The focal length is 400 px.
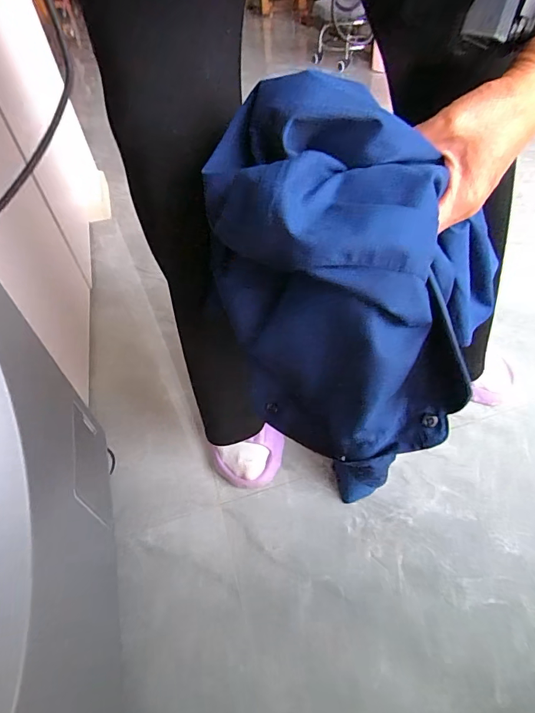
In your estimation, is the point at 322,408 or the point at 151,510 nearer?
the point at 322,408

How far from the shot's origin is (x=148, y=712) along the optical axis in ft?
1.39

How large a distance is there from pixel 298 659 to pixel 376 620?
0.10m

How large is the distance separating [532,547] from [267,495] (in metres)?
0.35

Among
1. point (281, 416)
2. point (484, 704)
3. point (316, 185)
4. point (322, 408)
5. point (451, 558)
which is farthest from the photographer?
point (451, 558)

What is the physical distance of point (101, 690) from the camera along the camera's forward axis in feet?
1.43

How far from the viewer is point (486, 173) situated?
27.3cm

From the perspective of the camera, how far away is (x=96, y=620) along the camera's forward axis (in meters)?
0.48

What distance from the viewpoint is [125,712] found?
42.3 cm

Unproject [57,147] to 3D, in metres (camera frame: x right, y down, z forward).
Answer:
(-0.591, -0.588, 1.155)

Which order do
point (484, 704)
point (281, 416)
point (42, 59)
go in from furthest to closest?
1. point (42, 59)
2. point (484, 704)
3. point (281, 416)

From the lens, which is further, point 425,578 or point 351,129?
point 425,578

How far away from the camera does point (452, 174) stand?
0.28 m

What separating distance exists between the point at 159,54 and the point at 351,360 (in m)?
0.34

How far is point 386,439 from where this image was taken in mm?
272

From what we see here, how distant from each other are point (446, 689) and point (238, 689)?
0.23 metres

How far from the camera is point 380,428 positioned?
0.27 m

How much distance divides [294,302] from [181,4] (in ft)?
0.98

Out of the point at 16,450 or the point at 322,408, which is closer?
the point at 322,408

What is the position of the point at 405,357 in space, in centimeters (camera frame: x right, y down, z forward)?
(8.3, 0.1, 24.2)

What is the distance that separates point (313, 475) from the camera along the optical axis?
602mm

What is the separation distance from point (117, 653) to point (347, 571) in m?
0.29

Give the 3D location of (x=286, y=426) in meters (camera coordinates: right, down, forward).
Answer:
(0.015, 0.057, 0.324)
